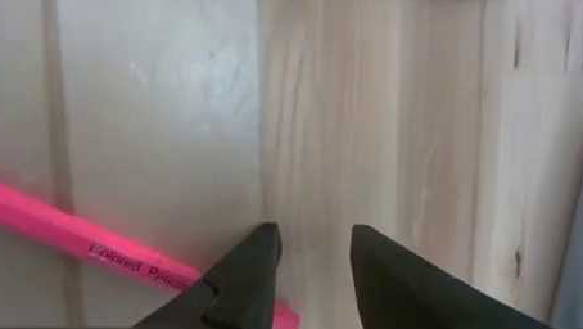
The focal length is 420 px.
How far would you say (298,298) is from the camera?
10.9 cm

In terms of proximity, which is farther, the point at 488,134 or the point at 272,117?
the point at 488,134

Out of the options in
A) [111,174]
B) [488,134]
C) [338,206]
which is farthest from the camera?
[488,134]

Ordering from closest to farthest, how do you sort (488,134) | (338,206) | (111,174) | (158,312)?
(158,312) → (111,174) → (338,206) → (488,134)

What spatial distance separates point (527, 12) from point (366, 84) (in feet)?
0.206

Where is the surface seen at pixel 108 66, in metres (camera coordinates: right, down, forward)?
(-0.036, -0.019, 0.081)

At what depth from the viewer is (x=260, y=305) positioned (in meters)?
0.076

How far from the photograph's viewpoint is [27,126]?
0.077m

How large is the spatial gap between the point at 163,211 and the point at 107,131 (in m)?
0.021

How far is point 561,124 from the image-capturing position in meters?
0.148

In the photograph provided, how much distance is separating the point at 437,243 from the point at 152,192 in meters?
0.087

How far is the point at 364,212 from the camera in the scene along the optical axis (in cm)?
11.5

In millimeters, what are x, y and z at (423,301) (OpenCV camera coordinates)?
(21, 22, 67)

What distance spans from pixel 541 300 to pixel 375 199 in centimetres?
9.3

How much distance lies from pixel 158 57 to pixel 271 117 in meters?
0.029

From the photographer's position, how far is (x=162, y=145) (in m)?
0.088

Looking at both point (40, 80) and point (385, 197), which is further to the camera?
point (385, 197)

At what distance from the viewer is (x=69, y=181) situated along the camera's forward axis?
0.082 m

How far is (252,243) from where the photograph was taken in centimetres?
9.2

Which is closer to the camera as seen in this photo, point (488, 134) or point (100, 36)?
point (100, 36)

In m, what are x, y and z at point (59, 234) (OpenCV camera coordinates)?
(-0.045, 0.014, 0.079)

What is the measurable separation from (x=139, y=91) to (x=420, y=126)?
78 mm

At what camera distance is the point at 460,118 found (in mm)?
127
